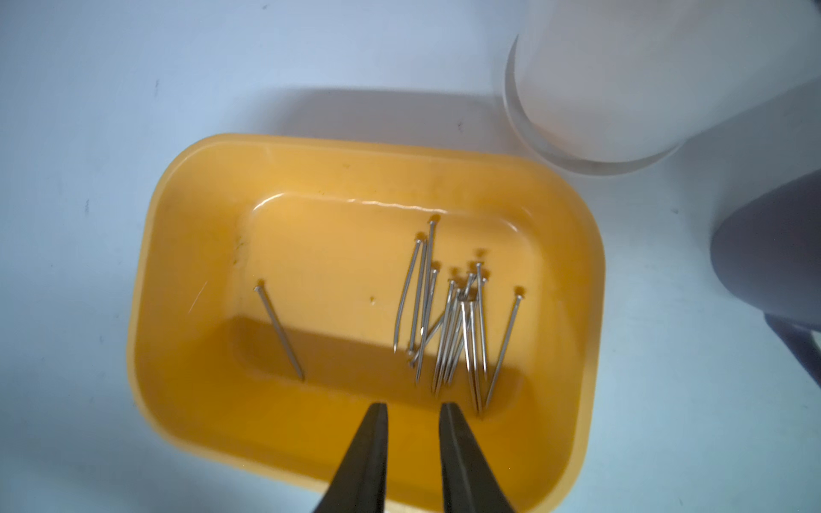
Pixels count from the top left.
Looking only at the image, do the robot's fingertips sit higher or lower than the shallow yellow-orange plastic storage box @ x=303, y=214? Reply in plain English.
The robot's fingertips are lower in the image.
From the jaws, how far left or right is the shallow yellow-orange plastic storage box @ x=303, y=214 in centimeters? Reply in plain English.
8.3 centimeters to the left to line up with the shallow yellow-orange plastic storage box.
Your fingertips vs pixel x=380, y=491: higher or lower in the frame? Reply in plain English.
In the frame, the fingertips appear higher than pixel x=380, y=491.
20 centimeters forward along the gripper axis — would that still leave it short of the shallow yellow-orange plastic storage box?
No.
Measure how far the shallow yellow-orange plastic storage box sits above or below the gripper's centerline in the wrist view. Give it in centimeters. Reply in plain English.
Around 1.5 centimeters up, I think.
